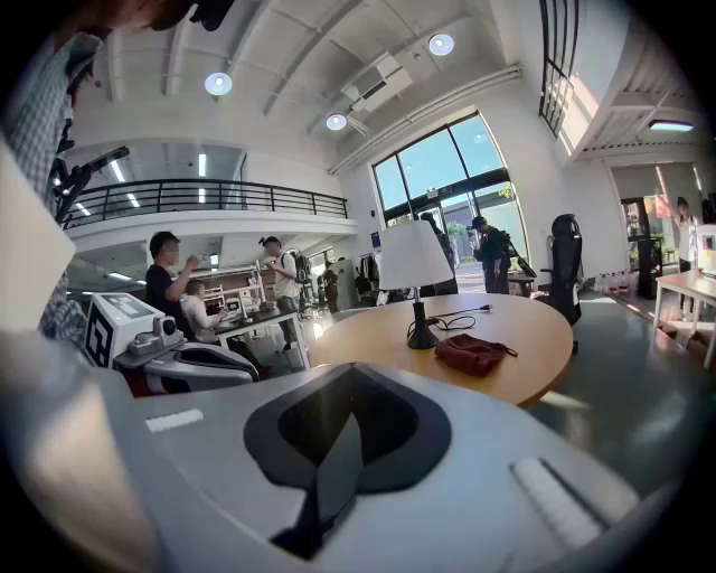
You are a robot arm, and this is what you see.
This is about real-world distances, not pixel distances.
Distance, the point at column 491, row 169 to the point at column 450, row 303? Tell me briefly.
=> The distance is about 3.80 m.
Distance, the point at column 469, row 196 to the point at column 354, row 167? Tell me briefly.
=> The distance is about 3.43 m.
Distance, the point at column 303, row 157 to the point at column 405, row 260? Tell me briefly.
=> The distance is about 5.44 m.
